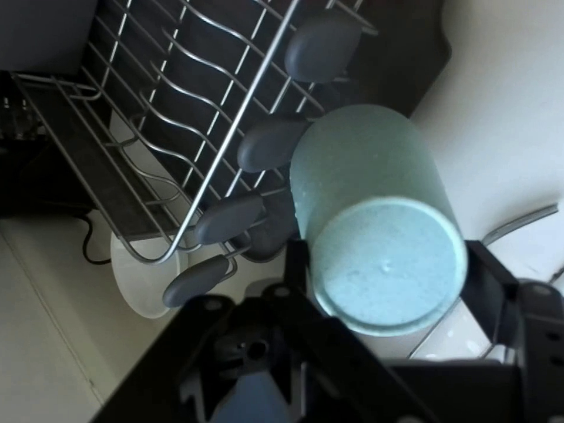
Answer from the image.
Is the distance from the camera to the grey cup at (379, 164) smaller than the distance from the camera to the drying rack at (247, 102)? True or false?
true
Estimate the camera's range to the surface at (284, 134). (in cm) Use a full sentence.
Along the camera's viewing axis, the surface at (284, 134) is 25.7cm out.
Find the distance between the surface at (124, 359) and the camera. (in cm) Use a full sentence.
The depth of the surface at (124, 359) is 50.7cm.
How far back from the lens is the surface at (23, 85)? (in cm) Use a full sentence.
The surface at (23, 85) appears at a camera distance of 48.1cm.
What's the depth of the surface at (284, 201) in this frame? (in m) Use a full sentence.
The camera sees the surface at (284, 201) at a depth of 0.356m.
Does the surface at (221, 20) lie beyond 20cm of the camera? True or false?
true
